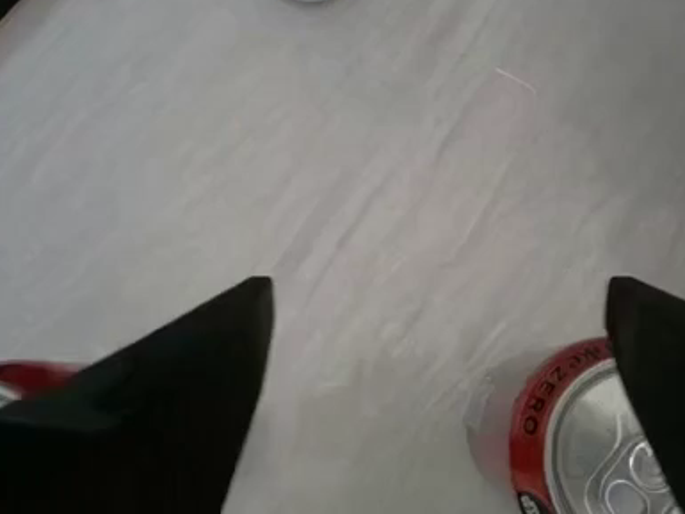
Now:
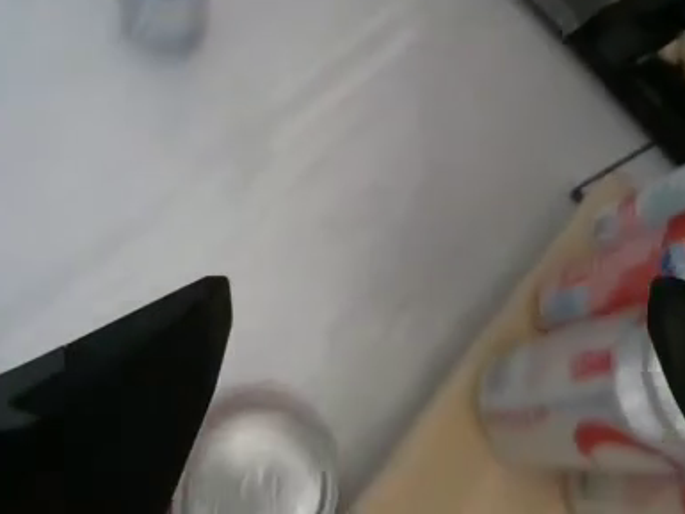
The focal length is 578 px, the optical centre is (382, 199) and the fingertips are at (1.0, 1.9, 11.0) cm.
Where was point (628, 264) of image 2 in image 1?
out of view
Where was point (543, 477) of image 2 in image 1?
out of view
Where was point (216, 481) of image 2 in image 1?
[587, 443]
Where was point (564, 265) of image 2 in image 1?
out of view
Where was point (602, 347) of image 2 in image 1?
out of view
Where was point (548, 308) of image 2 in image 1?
out of view
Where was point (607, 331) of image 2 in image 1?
out of view
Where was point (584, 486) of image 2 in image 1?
out of view
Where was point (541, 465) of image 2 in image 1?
out of view
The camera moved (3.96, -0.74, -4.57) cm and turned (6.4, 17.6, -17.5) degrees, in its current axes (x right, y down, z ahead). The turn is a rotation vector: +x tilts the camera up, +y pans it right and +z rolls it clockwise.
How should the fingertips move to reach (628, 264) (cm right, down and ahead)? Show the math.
In image 1: out of view, so can't triangulate
Depth by eye ≈ 28.2 cm
Right of the camera = (x - centre x) * depth / focal length = (628 - 382) * 28.2 / 578 = 12.0 cm
Down from the camera = (y - centre y) * depth / focal length = (264 - 199) * 28.2 / 578 = 3.2 cm
Offset = (right, down, depth) - fingertips = (12.0, 3.2, 28.2) - (1.0, 1.9, 11.0) = (11.0, 1.3, 17.2) cm
Between the fingers? no
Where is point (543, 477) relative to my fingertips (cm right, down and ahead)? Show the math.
In image 1: out of view, so can't triangulate
Depth by eye ≈ 30.8 cm
Right of the camera ≈ 8.7 cm
Down from the camera ≈ 15.0 cm
Offset = (right, down, depth) - fingertips = (8.7, 15.0, 30.8) - (1.0, 1.9, 11.0) = (7.7, 13.1, 19.8) cm
Between the fingers? no
